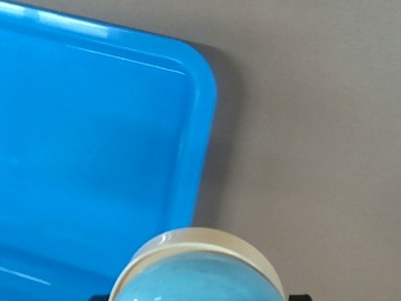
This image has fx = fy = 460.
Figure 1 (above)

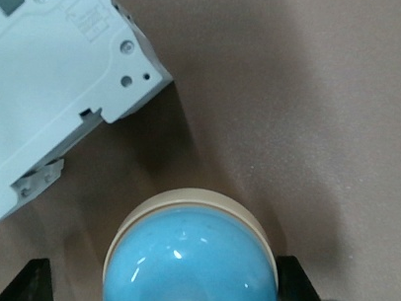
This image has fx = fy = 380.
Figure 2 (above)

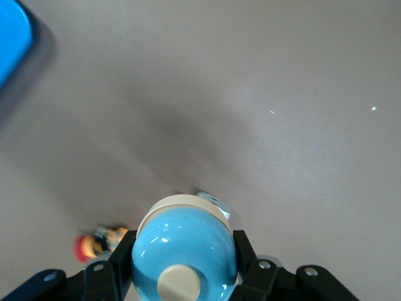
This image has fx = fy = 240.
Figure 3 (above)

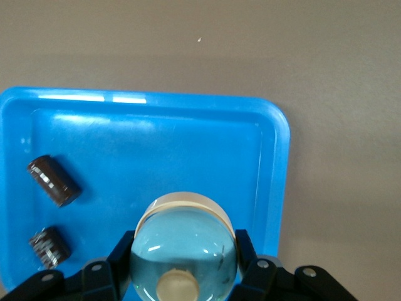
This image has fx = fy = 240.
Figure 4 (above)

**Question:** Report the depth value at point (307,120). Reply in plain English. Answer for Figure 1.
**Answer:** It's about 0.334 m away.

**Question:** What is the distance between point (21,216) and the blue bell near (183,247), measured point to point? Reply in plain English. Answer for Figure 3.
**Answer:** Roughly 0.399 m.

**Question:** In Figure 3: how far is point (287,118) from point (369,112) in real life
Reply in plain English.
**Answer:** They're about 0.103 m apart.

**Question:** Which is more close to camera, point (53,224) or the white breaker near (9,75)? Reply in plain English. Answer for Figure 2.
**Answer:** That would be the white breaker near (9,75).

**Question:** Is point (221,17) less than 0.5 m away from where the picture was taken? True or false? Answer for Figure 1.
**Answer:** True.

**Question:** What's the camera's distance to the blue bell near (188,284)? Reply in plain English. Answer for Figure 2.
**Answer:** Roughly 0.113 m from the viewpoint.

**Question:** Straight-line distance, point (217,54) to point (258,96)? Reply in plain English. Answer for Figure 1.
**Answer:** Looks like 0.043 m.

